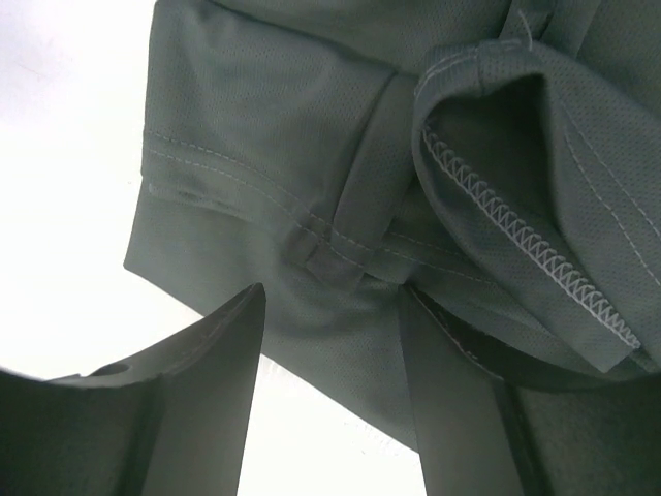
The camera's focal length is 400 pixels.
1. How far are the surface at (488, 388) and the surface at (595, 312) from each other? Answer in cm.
Straight line: 7.7 centimeters.
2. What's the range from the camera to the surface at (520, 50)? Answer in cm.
Close to 10.9 centimeters.
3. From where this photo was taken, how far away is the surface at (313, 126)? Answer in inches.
Somewhere near 5.7 inches.
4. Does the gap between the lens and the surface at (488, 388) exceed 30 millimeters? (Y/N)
Y
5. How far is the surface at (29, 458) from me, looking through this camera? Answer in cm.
4.0 centimeters, roughly.
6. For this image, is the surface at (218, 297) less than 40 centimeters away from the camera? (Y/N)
Y
